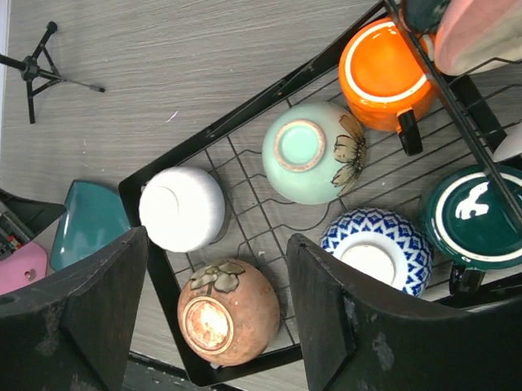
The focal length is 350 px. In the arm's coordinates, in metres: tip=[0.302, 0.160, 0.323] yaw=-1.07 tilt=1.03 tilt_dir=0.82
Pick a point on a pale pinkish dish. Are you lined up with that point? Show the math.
Pale pinkish dish: at (495, 33)
Spot straight below the gripper: (332, 226)
Offset right in the image ≈ 0.128 m
Offset up in the image ≈ 0.130 m
Image right, in the arm's axes = (cos(yaw), sin(yaw)) = (cos(-1.07), sin(-1.07)) = (0.480, -0.877)
Image up, in the arm's axes = (-sin(yaw), cos(yaw)) = (0.877, 0.480)
Move = offset right * image right + offset up * image up = 0.128 * (0.480, -0.877) + 0.130 * (0.877, 0.480) = (0.175, -0.050) m
Goal = tip + move = (0.302, 0.160) + (0.175, -0.050) = (0.477, 0.110) m
Length of the move = sqrt(0.175^2 + (-0.050)^2) = 0.182 m
Lined up (within 0.02 m)? 0.182 >= 0.02, so no
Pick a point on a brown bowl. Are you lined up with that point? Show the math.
Brown bowl: at (229, 313)
Spot straight below the gripper: (332, 226)
Offset right in the image ≈ -0.103 m
Offset up in the image ≈ -0.095 m
Image right, in the arm's axes = (cos(yaw), sin(yaw)) = (cos(-1.07), sin(-1.07)) = (0.480, -0.877)
Image up, in the arm's axes = (-sin(yaw), cos(yaw)) = (0.877, 0.480)
Move = offset right * image right + offset up * image up = -0.103 * (0.480, -0.877) + (-0.095) * (0.877, 0.480) = (-0.133, 0.045) m
Goal = tip + move = (0.302, 0.160) + (-0.133, 0.045) = (0.169, 0.205) m
Length of the move = sqrt((-0.133)^2 + 0.045^2) = 0.140 m
Lined up (within 0.02 m)? 0.140 >= 0.02, so no
